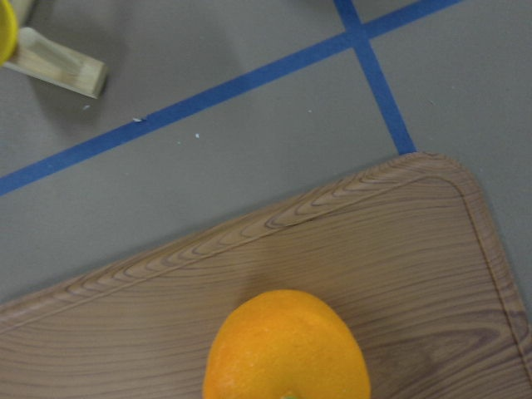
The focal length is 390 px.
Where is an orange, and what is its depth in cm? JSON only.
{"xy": [283, 347], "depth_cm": 15.5}
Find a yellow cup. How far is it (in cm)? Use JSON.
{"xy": [8, 18], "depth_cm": 18.3}
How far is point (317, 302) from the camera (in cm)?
17.9
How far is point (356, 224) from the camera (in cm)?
20.8
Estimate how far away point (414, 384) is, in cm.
20.6
